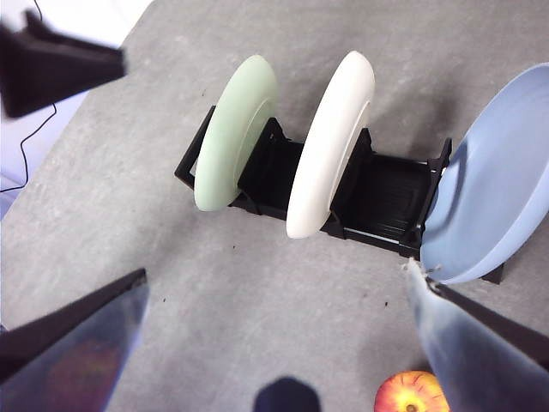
- the green plate at [236, 129] depth estimate (millimetres): 399
- proximity winner the surface at [525, 361] vs the rack at [386, 202]: surface at [525, 361]
- less depth (the surface at [463, 319] vs the apple at [412, 394]): surface at [463, 319]
- true distance the apple at [412, 394] to the rack at [386, 202] (millimetres): 213
- closer one (the surface at [352, 260], the surface at [275, 184]): surface at [352, 260]
- the surface at [452, 231] depth estimate (millimetres): 399
- the surface at [351, 361] camera range (millimetres): 405
